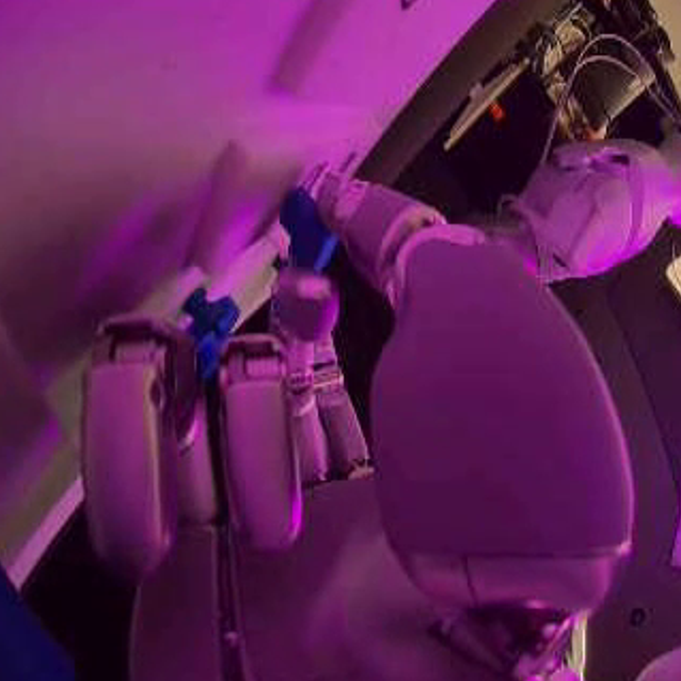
Q: Straight-line distance, the spot at (176, 124) to the spot at (220, 299)?
Options: 237 millimeters | 127 millimeters
A: 127 millimeters
Q: i need the depth for the spot at (284, 141)
Options: 175 millimeters | 343 millimeters | 89 millimeters
A: 89 millimeters
Q: In this picture, how far from the camera is the spot at (146, 291)?
Options: 89 millimeters | 48 millimeters | 166 millimeters | 26 millimeters
A: 89 millimeters
Q: What depth does the camera see the spot at (410, 82) at?
Options: 135 millimeters | 75 millimeters | 243 millimeters | 436 millimeters
A: 135 millimeters
Q: How far does the spot at (176, 124) lie from the point of view of this shot?
Options: 51 millimeters | 26 millimeters
A: 51 millimeters
Q: how much deeper in the frame is the spot at (220, 299) than the spot at (349, 1)
Options: 71 millimeters | 122 millimeters | 209 millimeters | 42 millimeters
A: 122 millimeters
Q: For this image, determine the depth of the spot at (524, 69).
Options: 878 millimeters | 1366 millimeters
A: 878 millimeters
